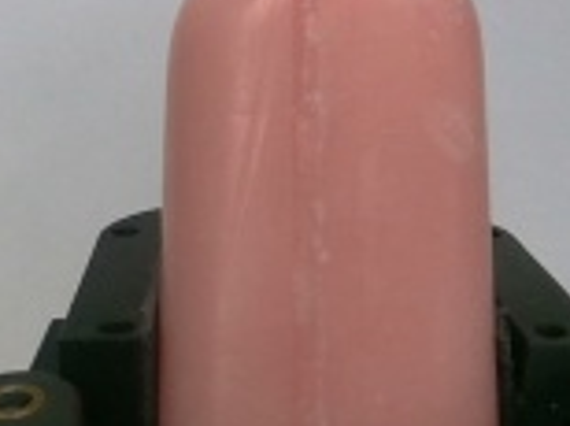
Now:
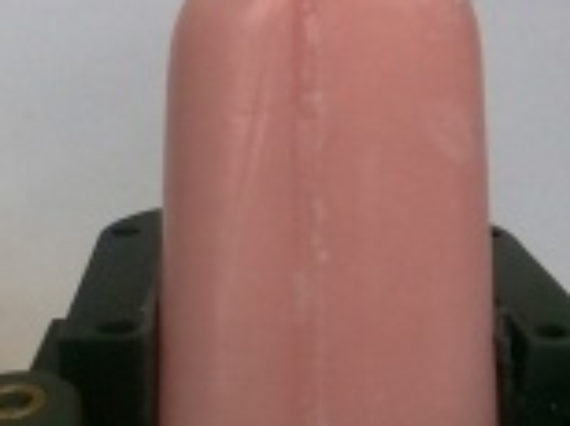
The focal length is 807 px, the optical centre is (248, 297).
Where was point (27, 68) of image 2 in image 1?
out of view
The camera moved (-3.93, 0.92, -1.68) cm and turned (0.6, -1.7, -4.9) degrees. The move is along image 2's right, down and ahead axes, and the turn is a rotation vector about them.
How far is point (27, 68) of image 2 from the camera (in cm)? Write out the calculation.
In image 1: out of view, so can't triangulate
Estimated depth ≈ 27.4 cm
